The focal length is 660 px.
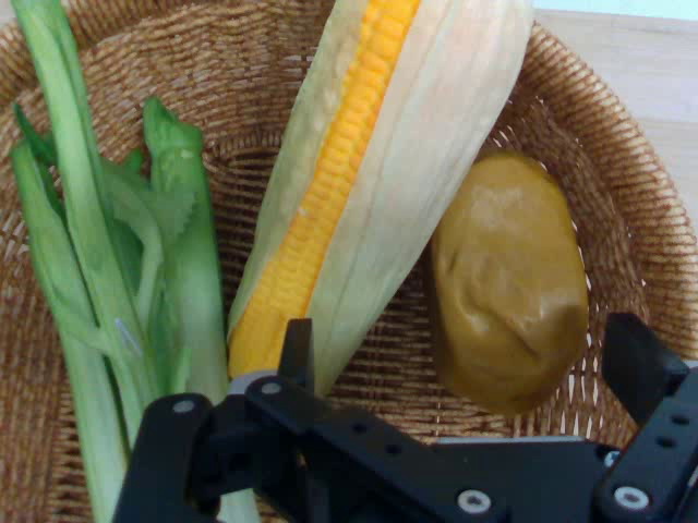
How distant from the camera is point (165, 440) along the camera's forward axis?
0.384 ft

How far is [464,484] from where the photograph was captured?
9.6cm

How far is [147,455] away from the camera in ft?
0.370

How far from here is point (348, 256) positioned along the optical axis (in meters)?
0.181

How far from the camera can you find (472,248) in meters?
0.199

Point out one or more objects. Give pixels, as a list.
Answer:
- potato [508, 290]

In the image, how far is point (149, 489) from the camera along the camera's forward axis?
4.09 inches
